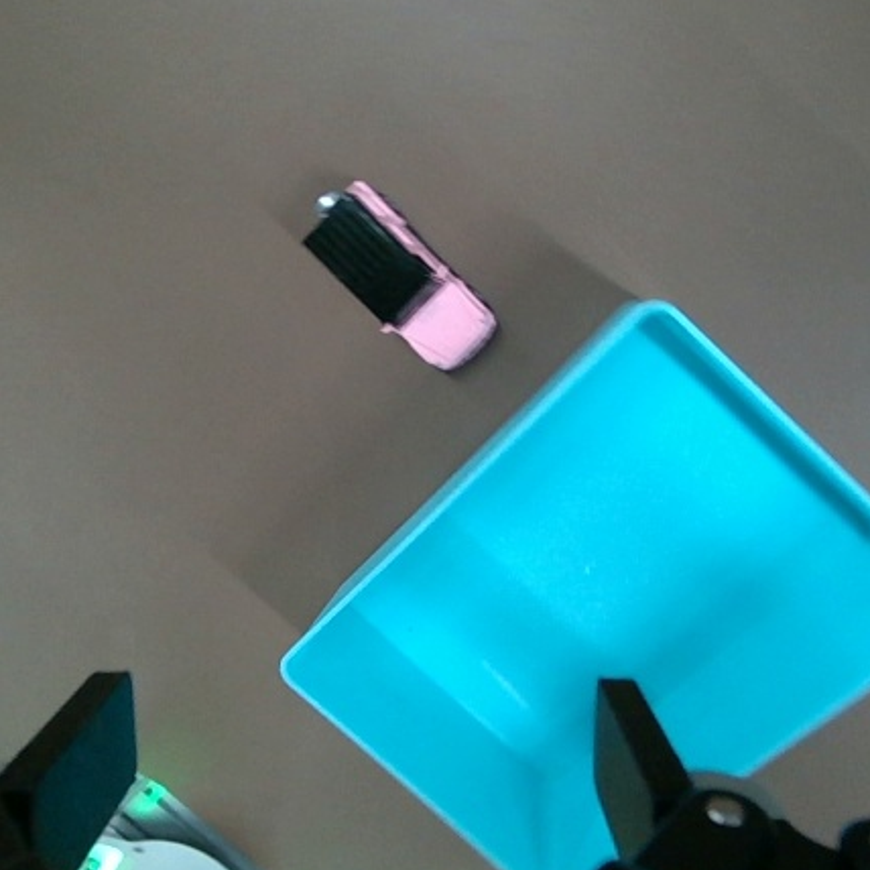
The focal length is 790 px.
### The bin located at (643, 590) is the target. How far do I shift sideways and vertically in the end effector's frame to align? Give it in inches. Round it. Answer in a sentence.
In the gripper's frame, pointing the fingers straight at the bin located at (643, 590) calls for a shift of 6 in right and 4 in down.

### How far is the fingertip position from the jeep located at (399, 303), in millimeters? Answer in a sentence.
The gap from the gripper tips to the jeep located at (399, 303) is around 284 mm.

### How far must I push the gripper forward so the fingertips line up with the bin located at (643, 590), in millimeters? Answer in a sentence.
The bin located at (643, 590) lies ahead of the gripper tips, along the gripper axis, by 318 mm.

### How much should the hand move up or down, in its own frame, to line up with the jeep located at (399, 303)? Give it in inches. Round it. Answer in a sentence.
For the arm to point straight at the jeep located at (399, 303), its up/down shift in the gripper frame is 3 in up.

